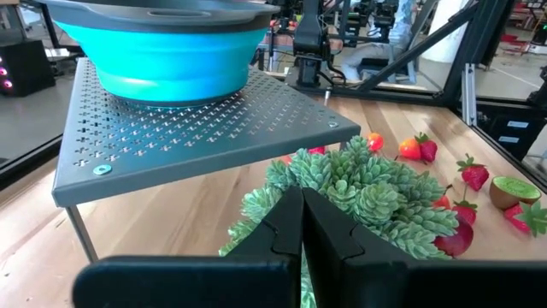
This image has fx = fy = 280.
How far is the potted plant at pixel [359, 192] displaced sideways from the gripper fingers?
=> 4.0 centimetres right
